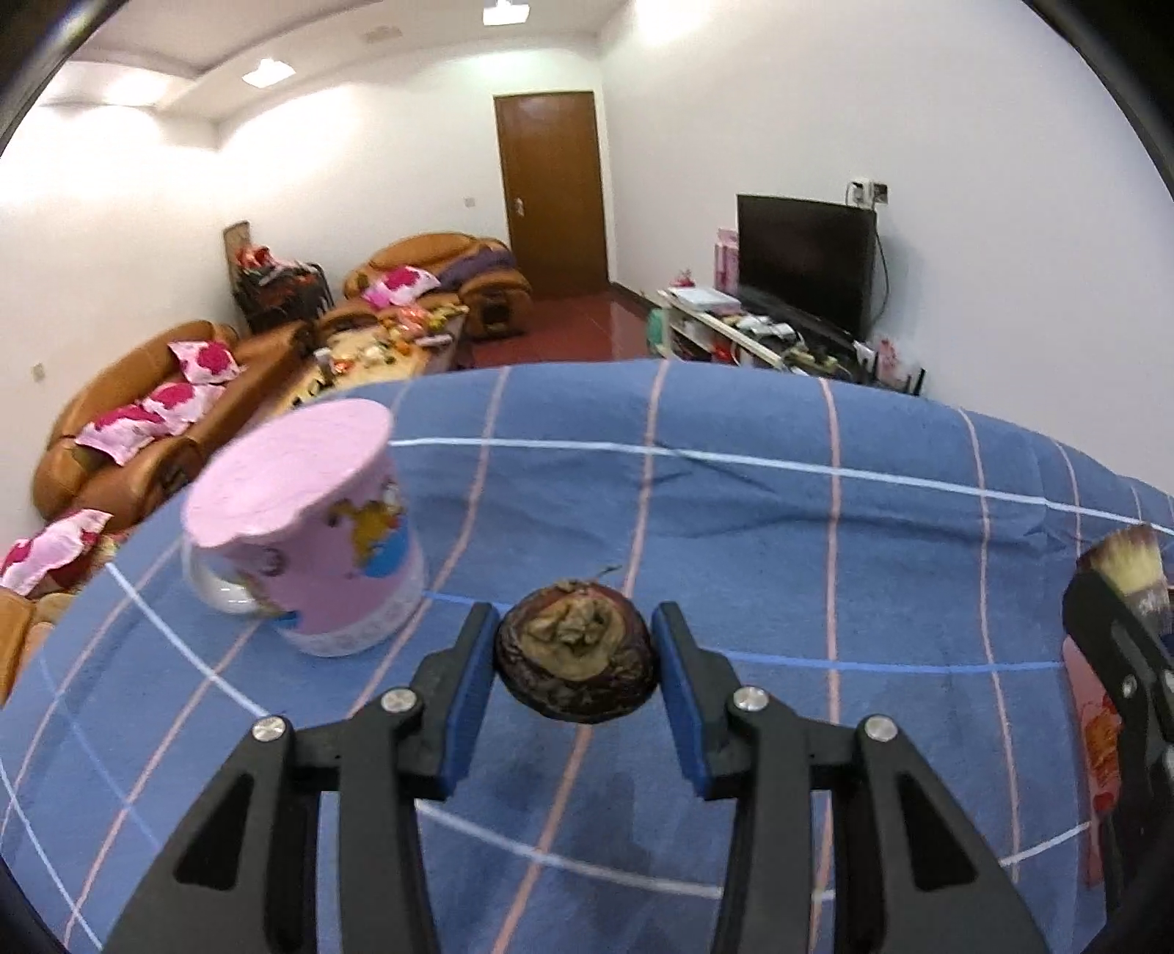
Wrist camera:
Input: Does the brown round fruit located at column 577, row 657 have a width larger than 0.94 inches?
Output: Yes
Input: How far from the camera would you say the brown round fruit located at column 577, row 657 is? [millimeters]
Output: It's 101 millimeters away.
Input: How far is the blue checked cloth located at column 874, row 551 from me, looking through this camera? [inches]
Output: Maybe 6.9 inches.
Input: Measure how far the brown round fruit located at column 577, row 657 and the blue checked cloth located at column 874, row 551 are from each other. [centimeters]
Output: Around 15.8 centimeters, point to point.
